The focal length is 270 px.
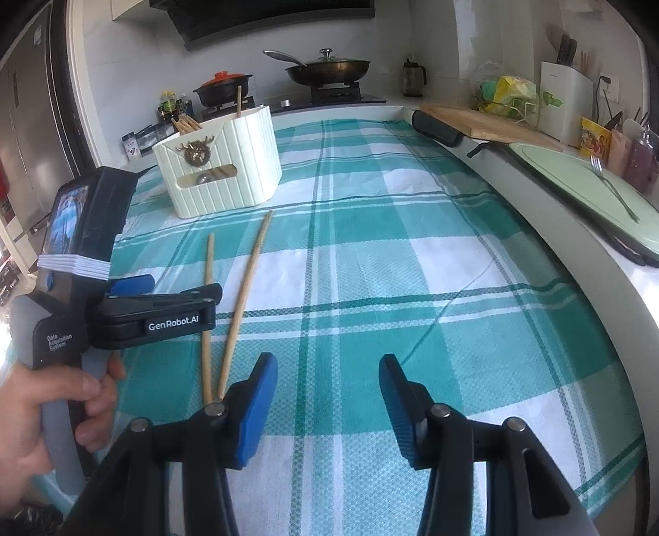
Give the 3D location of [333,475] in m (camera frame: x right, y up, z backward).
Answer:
(0.002, -0.108, -0.108)

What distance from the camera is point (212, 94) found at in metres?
0.798

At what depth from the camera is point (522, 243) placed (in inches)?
9.06

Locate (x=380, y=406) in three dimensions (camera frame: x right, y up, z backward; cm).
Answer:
(3.0, -8.0, -13.7)

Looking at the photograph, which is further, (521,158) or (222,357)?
(521,158)

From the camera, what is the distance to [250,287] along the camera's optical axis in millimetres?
226

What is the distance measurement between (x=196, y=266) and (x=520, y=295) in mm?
316

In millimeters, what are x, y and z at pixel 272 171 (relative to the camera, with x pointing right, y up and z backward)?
(-82, 141, -362)

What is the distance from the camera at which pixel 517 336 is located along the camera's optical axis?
0.155 metres

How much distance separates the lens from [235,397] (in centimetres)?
8.1

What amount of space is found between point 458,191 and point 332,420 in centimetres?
32.3

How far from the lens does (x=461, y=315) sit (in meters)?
0.178

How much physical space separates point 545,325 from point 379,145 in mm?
466

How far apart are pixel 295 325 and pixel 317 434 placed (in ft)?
0.273

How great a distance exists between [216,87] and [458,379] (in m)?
1.116

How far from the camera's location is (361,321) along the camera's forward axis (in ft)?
0.610

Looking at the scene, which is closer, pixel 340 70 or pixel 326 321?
pixel 326 321

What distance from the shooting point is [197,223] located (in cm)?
33.5

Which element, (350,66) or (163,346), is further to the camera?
(350,66)

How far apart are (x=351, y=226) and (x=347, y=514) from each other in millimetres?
254

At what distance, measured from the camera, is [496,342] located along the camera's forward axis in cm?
15.6

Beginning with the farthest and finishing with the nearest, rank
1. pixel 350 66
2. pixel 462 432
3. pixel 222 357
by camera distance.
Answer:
1. pixel 350 66
2. pixel 222 357
3. pixel 462 432

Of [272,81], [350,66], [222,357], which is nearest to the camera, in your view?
[222,357]
